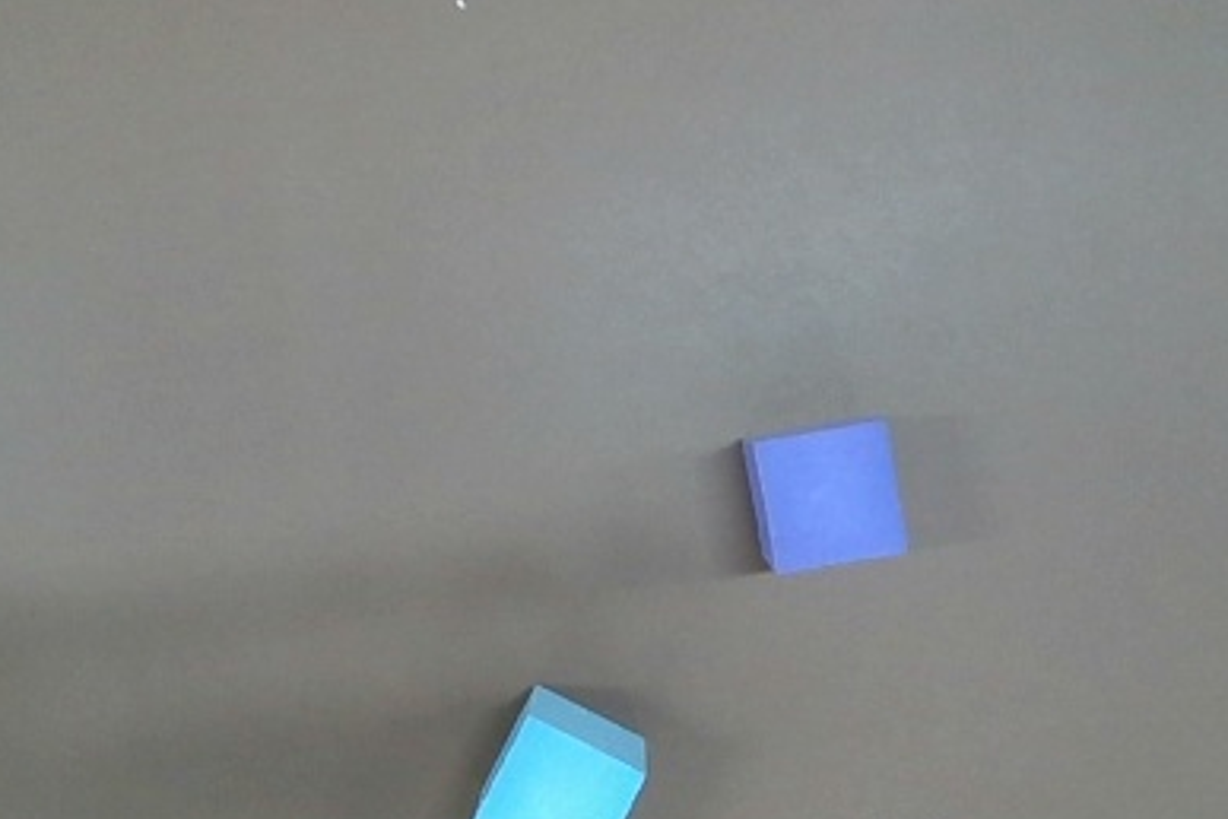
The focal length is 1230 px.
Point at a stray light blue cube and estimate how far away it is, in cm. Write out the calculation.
Pixel: (569, 776)
Opposite edges: (498, 755), (623, 818)
Apparent span = √((623 - 498)² + (818 - 755)²) = 140 px
Real span ≈ 6.2 cm
Depth = focal length × real span / apparent span = 1230 × 6.2 / 140 = 54.5 cm
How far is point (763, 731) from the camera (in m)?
0.60
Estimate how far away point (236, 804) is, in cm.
60.7
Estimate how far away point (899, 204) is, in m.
0.60
